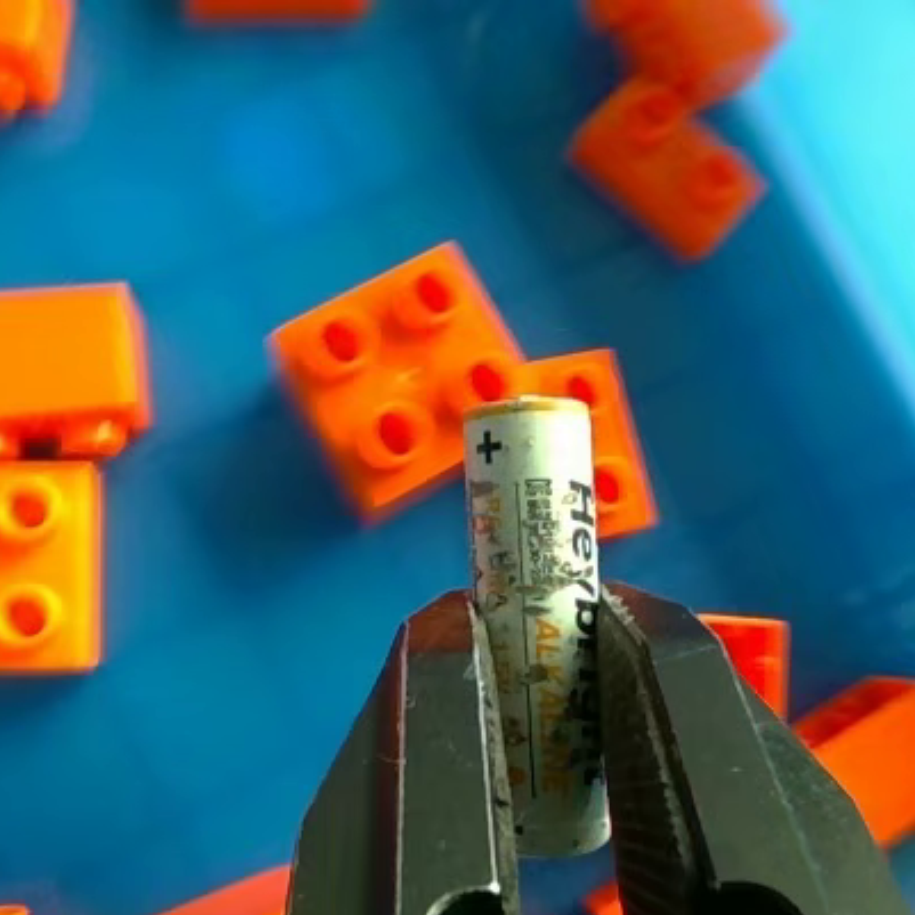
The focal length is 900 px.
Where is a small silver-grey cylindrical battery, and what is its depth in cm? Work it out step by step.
Pixel: (537, 617)
Endpoints: (524, 398), (554, 853)
Size in the image = √((554 − 524)² + (853 − 398)²) = 456 px
Physical size ≈ 4.8 cm
Distance from the camera = focal length × physical size / size in the image = 900 × 4.8 / 456 = 9.5 cm
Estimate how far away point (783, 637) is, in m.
0.154
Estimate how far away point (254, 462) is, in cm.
14.2
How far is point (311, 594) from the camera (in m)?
0.140
